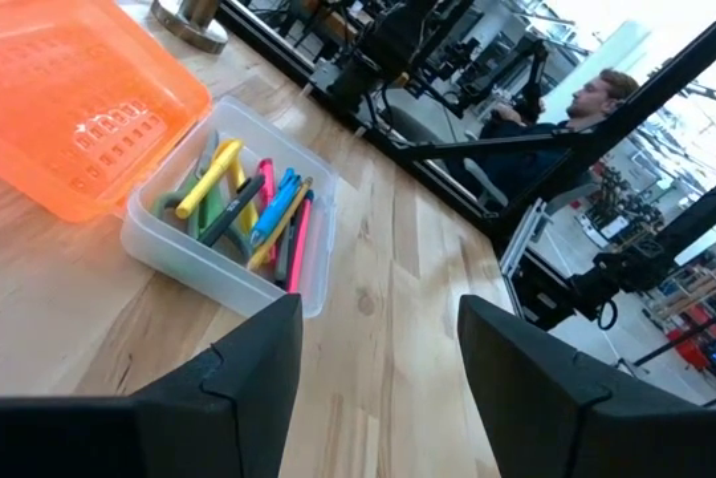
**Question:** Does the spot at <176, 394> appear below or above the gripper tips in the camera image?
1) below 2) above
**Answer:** 1

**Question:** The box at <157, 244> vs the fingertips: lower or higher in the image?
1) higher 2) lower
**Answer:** 1

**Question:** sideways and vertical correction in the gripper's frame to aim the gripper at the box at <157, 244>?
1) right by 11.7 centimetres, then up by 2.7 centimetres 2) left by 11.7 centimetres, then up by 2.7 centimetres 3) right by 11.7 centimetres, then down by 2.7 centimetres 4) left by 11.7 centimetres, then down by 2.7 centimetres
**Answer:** 4

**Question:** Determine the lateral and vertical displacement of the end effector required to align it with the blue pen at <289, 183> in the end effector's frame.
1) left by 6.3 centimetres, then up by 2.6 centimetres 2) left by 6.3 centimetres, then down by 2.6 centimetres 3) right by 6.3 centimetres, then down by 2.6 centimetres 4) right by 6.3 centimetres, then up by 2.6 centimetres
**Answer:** 2

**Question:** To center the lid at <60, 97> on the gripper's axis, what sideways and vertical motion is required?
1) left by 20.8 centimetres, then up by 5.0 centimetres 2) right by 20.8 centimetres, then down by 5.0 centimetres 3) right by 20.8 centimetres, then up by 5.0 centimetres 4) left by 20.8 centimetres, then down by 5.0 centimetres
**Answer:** 1

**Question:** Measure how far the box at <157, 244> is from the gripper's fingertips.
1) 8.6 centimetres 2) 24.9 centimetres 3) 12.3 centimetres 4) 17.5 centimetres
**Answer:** 4

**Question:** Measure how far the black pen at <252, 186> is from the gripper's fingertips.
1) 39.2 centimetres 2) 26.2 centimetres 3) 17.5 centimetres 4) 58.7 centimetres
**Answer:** 2

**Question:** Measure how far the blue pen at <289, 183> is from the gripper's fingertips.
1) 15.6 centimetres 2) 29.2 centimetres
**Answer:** 2

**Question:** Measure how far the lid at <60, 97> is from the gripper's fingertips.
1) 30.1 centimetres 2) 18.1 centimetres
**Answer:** 1

